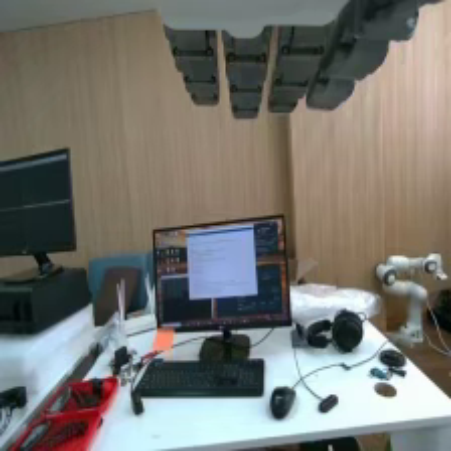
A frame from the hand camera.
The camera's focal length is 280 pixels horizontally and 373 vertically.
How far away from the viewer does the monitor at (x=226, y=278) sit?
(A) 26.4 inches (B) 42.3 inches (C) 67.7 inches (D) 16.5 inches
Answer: (B)
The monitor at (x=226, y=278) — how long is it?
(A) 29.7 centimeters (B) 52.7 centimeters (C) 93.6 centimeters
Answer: (B)
